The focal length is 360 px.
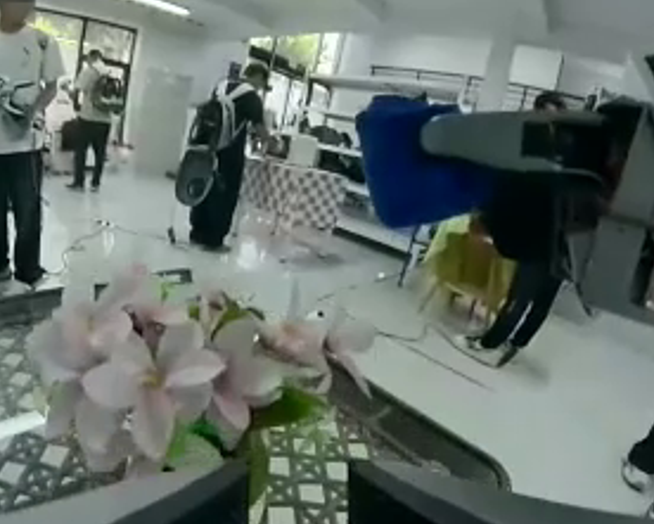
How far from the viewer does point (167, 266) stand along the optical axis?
2.300 metres

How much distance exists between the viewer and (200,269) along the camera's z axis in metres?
2.415

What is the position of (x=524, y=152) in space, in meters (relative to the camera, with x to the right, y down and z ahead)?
(0.107, -0.059, 0.179)

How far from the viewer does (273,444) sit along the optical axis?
34.5cm

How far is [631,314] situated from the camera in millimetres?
168

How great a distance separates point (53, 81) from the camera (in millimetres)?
1321

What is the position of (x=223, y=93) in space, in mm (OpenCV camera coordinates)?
(-717, -1213, 2371)

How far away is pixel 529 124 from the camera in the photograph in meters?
0.175

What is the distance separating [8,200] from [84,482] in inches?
75.01

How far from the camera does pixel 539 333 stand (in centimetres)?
273.5

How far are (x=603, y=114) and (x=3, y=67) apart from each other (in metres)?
1.996

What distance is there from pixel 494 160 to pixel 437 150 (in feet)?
0.113

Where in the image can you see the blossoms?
[164,375]

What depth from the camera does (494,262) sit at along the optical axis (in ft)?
7.619

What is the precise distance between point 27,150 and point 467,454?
1.985m
